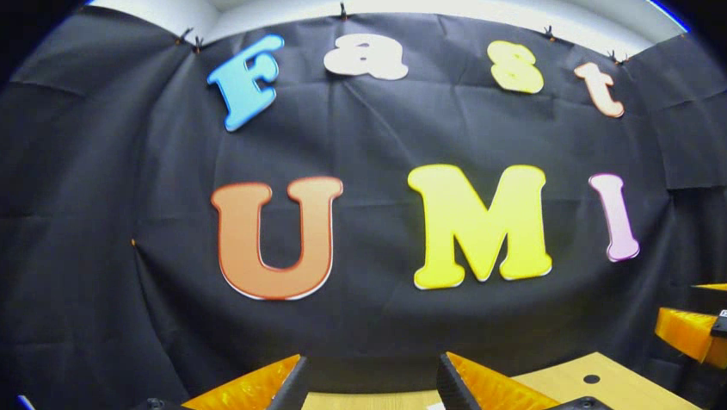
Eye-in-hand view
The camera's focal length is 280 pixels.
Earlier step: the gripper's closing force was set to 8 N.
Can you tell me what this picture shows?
A wide-angle view past orange gripper fingers shows colourful letters spelling "Fast UMI" on a black cloth backdrop, with a light wooden surface below.

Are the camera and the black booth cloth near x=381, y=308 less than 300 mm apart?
No

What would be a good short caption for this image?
Colourful lettering before an open gripper

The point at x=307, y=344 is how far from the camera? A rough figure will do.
494 mm

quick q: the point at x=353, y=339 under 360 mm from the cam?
No

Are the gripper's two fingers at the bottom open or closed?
Open

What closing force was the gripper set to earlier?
8 N

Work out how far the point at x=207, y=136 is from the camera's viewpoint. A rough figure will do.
584 mm

